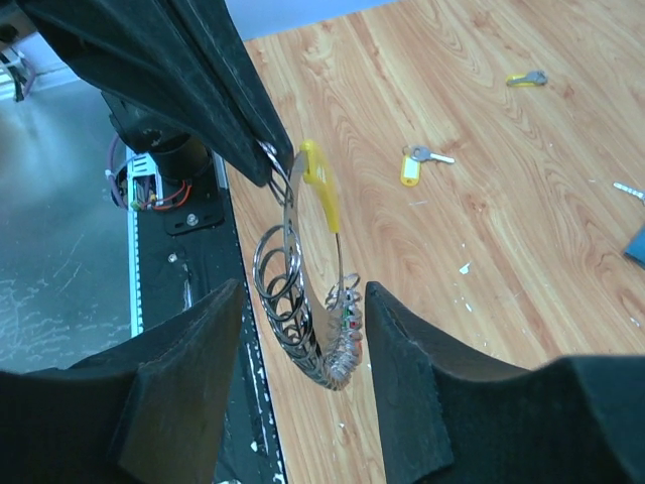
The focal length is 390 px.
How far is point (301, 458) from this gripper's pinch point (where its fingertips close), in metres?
0.262

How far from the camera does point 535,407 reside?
0.122ft

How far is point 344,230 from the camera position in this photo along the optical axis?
451 mm

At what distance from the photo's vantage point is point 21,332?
0.427 metres

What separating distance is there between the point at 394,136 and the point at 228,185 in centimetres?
22.4

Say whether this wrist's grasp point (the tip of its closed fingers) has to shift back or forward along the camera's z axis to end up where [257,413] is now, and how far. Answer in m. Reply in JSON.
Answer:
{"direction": "forward", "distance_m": 0.217}

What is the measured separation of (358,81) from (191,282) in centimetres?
36.6

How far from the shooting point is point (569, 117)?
495 millimetres

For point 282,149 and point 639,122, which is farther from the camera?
point 639,122

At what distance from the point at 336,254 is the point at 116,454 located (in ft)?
1.256

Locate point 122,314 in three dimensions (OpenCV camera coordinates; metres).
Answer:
(-0.216, 0.082, 0.426)

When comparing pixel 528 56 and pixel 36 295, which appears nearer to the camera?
pixel 36 295

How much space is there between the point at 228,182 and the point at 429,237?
25.9 centimetres

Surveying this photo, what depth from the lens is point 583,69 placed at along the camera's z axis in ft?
1.750

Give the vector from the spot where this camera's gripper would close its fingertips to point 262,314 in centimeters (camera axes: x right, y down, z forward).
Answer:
(-5.4, 5.9, 26.4)

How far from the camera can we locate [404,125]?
1.700 ft

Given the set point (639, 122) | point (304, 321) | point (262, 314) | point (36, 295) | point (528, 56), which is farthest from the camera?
point (528, 56)

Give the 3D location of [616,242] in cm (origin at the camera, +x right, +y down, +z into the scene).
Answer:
(31.3, 0.3, 40.9)

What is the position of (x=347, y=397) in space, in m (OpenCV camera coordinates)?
(0.026, 0.147, 0.364)

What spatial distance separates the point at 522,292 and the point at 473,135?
0.213 metres

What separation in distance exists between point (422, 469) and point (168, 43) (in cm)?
10.5

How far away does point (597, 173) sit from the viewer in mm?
452

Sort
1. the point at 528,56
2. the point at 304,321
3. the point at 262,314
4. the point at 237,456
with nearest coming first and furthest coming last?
the point at 304,321, the point at 237,456, the point at 262,314, the point at 528,56

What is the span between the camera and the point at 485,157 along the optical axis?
0.479m

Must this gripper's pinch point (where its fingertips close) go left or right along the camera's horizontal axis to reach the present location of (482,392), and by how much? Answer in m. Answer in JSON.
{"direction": "right", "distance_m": 0.025}

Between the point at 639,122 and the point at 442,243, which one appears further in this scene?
the point at 639,122

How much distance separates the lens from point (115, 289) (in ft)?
1.446
